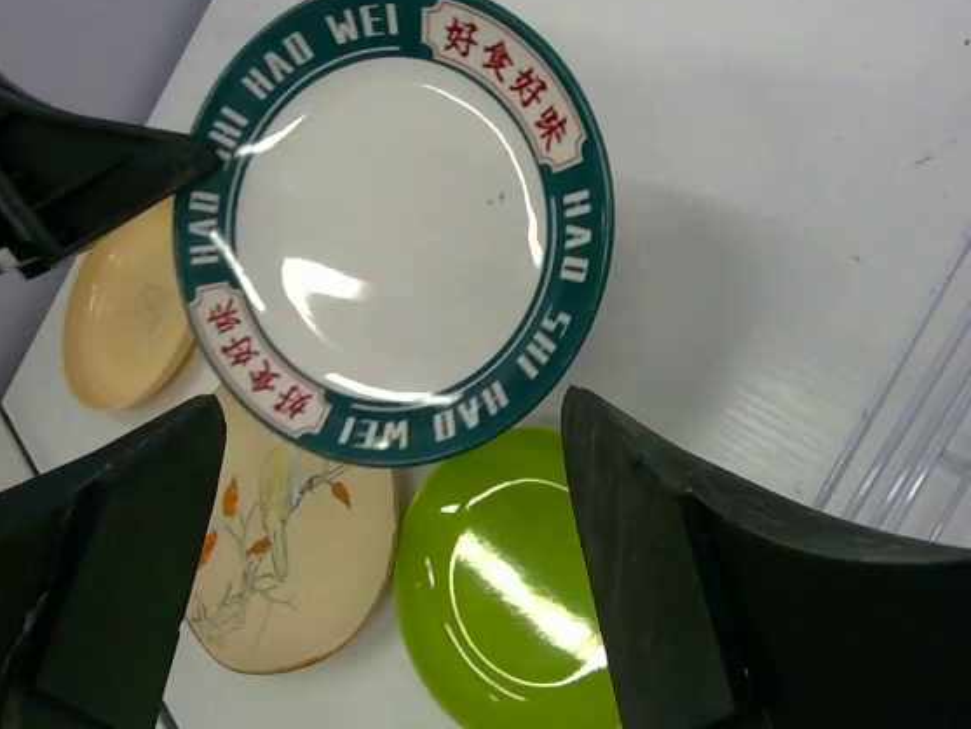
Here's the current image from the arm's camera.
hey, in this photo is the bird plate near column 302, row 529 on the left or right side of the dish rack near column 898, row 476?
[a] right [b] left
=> b
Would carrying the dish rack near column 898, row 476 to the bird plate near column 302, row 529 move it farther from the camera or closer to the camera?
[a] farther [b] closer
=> a
